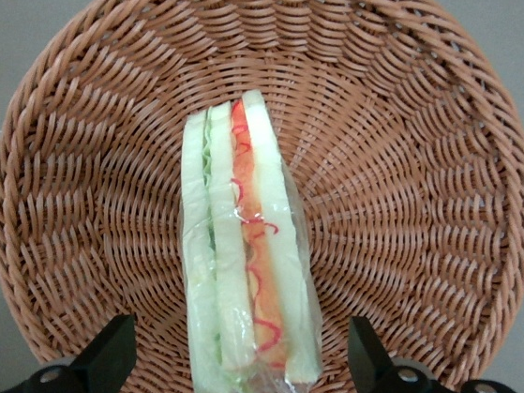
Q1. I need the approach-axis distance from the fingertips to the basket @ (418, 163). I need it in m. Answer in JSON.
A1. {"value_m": 0.077}

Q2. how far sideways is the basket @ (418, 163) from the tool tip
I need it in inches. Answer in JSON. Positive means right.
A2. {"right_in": 4.2}

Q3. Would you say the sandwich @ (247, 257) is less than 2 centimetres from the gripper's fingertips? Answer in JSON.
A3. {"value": false}

